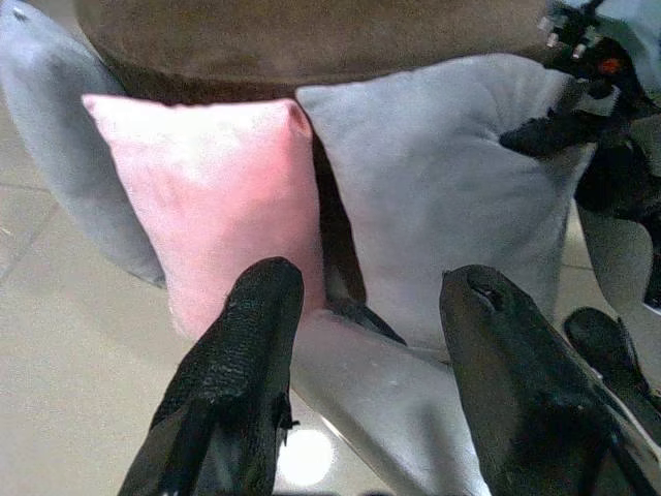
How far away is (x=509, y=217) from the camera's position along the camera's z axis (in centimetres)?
38.2

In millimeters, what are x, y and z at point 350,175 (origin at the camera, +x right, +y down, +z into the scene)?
(14, -69, 401)

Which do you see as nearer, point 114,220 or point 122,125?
point 122,125

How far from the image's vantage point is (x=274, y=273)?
0.087 m

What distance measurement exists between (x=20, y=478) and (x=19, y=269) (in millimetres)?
417

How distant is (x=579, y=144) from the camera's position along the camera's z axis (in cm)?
32.9

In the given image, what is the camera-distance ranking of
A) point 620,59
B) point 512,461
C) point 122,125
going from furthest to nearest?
point 122,125 > point 620,59 > point 512,461

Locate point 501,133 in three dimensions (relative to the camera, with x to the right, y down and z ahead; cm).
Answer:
(13.9, -9.5, 35.0)

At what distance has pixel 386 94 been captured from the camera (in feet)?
1.166

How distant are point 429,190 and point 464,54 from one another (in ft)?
0.424

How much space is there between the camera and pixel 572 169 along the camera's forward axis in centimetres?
35.8

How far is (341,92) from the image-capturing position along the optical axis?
0.369m

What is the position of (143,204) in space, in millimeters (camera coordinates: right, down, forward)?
(-225, -51, 488)

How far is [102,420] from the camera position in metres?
0.652

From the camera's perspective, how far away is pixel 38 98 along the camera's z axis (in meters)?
0.494

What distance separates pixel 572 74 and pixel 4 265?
104.4cm

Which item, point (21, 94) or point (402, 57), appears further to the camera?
point (21, 94)

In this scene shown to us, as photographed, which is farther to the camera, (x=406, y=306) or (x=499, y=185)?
(x=406, y=306)

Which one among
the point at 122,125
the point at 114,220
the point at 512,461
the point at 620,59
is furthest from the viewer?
the point at 114,220

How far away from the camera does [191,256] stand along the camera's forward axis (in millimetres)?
490

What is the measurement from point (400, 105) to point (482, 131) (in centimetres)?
7.2

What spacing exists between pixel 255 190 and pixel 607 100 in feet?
0.970
